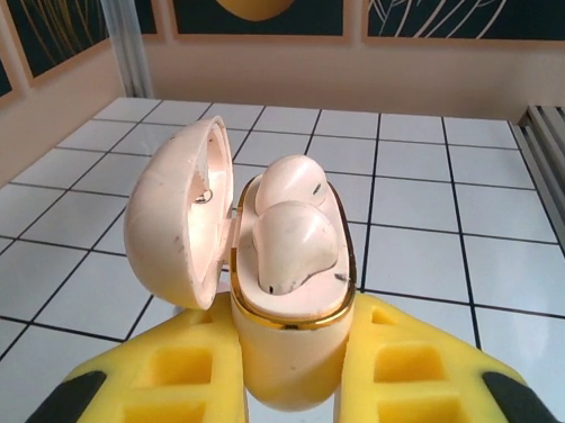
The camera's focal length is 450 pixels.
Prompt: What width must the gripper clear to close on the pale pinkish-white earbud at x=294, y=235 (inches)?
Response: 0.5

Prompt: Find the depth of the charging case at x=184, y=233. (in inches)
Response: 2.5

